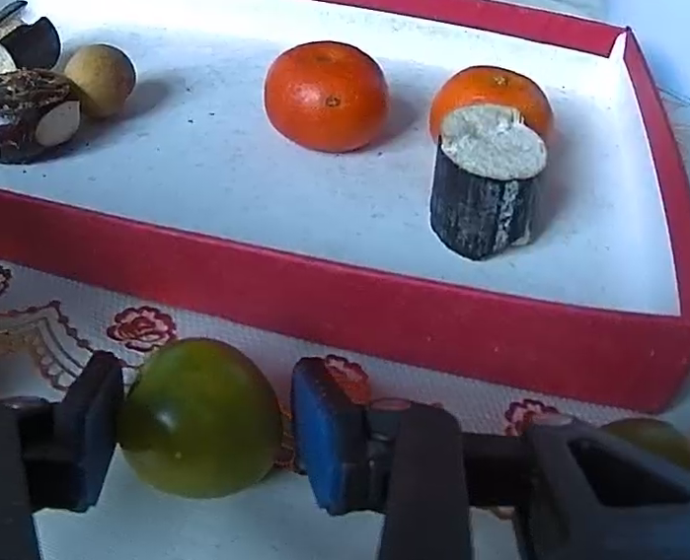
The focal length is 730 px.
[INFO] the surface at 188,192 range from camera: 9 in
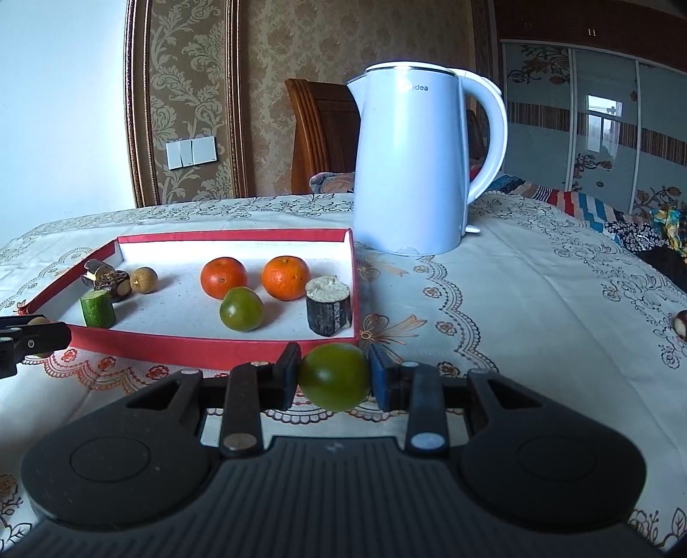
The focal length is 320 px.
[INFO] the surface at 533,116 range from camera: 104 in
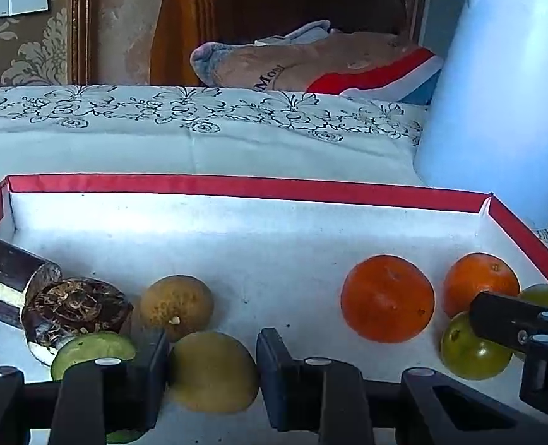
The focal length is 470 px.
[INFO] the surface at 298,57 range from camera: 45 in
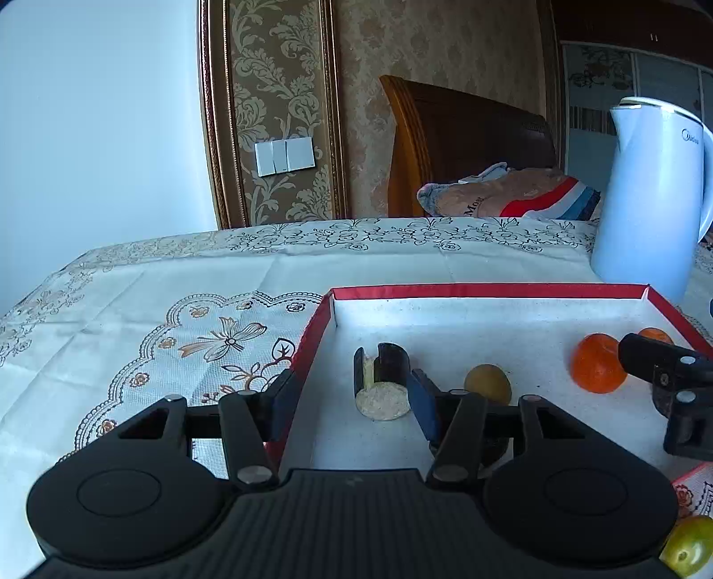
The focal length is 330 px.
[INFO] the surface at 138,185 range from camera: 26 in
